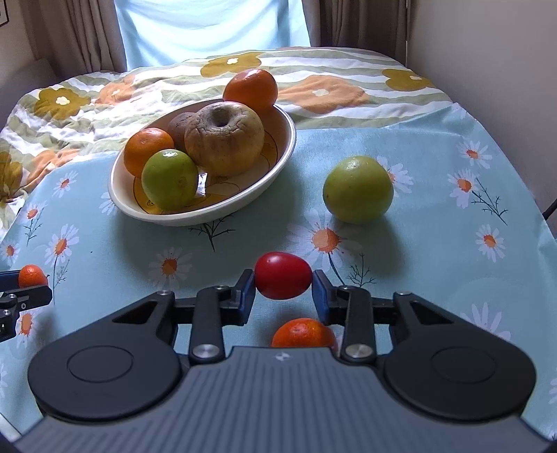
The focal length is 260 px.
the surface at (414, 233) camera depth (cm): 20.1
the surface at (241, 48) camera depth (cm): 128.7
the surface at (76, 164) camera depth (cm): 31.5
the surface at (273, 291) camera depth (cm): 13.5
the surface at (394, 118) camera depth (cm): 61.8
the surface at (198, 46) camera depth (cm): 124.9
